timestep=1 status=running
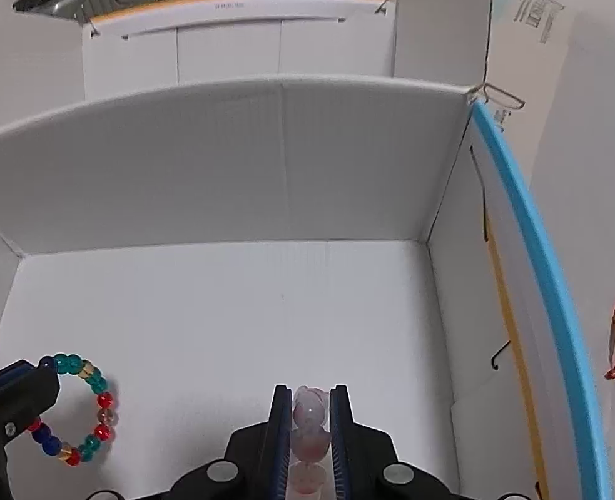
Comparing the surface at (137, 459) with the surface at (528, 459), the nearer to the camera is the surface at (528, 459).
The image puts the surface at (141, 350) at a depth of 21.3 cm.
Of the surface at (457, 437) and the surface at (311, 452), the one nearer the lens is the surface at (311, 452).
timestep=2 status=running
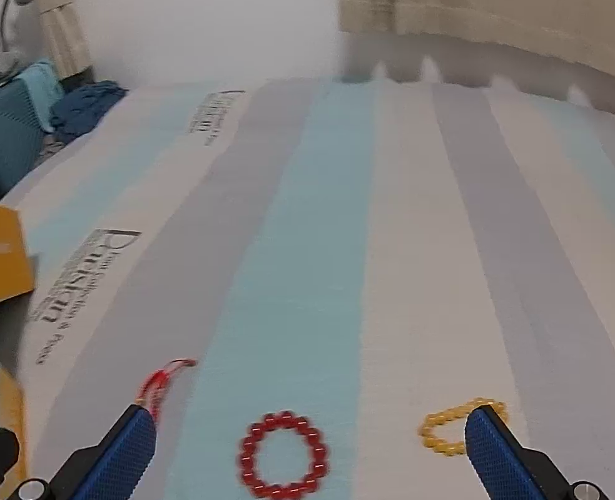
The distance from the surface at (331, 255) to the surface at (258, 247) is 9.4 cm.
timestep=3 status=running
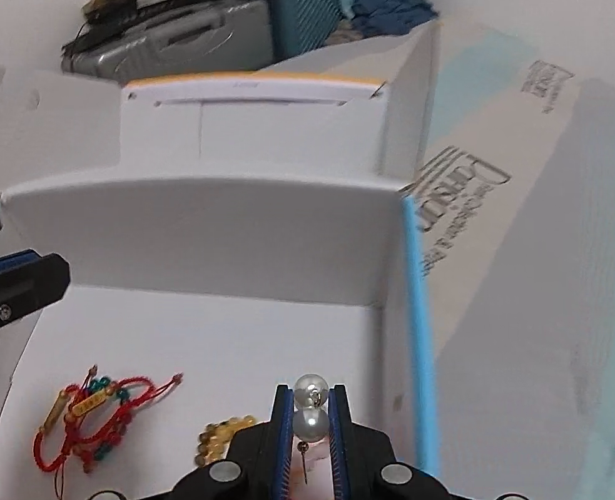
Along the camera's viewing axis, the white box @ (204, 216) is 26.0 cm out.
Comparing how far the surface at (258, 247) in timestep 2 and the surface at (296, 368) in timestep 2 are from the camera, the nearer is the surface at (296, 368) in timestep 2.
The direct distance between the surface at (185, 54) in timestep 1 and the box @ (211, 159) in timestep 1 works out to 23.7 cm.
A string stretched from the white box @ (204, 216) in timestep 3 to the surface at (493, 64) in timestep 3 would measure 82.6 cm.
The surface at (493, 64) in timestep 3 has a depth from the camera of 75.8 cm.
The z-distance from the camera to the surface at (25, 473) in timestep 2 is 23.9 cm.
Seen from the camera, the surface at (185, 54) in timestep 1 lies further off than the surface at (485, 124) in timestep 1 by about 20.3 cm.
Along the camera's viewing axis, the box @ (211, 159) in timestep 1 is 20.3 cm out.
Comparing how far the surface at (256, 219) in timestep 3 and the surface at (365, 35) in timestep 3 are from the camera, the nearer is the surface at (256, 219) in timestep 3.
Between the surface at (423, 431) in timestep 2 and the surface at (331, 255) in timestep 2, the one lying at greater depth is the surface at (331, 255) in timestep 2.
